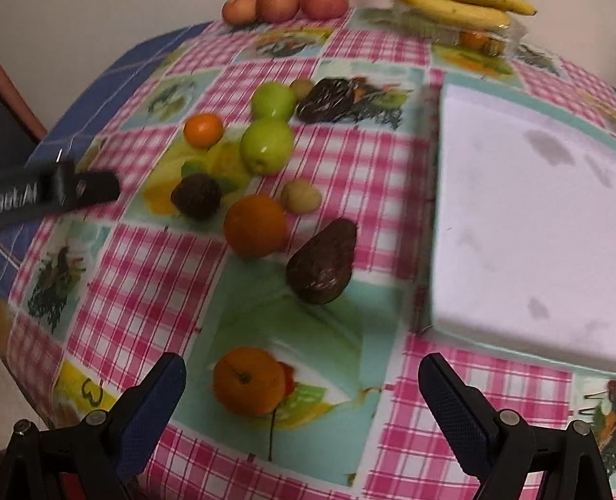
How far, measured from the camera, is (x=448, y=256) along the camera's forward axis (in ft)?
0.521

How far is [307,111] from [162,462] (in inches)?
10.31

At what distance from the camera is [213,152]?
0.767 ft

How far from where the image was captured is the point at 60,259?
0.702 feet

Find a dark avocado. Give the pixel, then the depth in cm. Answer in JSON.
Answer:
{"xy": [323, 261], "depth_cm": 14.1}

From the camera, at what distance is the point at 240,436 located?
0.418ft

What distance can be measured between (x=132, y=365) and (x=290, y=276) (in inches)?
4.71

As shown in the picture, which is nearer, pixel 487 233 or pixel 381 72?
pixel 487 233

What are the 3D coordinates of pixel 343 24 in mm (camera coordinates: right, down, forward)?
(55, -335, 341)

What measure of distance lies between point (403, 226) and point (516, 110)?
0.176 meters

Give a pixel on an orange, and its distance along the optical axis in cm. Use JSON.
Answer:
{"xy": [249, 388], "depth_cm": 11.8}

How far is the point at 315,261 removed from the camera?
141 millimetres

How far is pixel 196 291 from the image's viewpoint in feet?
0.571

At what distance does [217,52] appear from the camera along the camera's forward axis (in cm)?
33.9

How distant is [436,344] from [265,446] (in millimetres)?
102

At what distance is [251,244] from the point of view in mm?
159

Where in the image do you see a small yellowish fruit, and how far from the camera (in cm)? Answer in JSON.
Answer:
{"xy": [300, 198], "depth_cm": 17.3}

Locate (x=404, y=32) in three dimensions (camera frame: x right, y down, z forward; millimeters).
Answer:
(131, -298, 305)

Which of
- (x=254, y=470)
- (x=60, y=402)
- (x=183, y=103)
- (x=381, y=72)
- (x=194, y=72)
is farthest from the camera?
(x=194, y=72)

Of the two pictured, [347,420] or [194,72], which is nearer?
[347,420]
